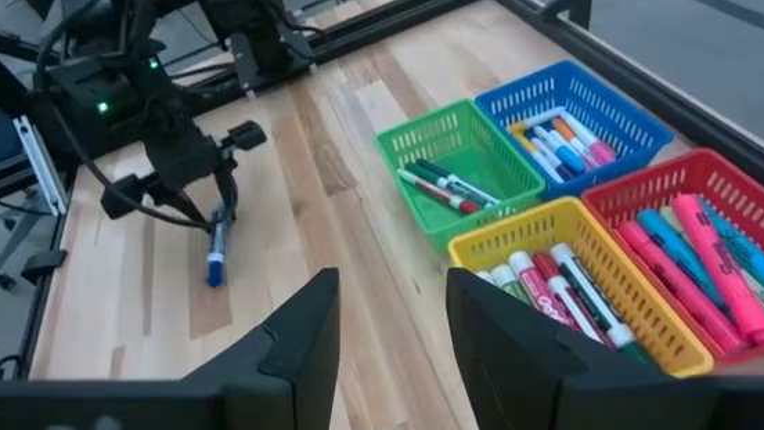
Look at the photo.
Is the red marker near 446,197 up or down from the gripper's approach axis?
down
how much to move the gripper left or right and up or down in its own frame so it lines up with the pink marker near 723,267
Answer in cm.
right: 25.6 centimetres; down: 9.8 centimetres
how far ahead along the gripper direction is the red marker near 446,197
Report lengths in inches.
about 13.2 inches
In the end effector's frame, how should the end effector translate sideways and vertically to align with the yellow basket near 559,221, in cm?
right: 16.3 centimetres; down: 8.7 centimetres
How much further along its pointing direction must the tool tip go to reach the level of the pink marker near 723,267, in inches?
about 7.4 inches
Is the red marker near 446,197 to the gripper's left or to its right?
right
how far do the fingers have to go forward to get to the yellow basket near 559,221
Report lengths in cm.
about 24.8 centimetres
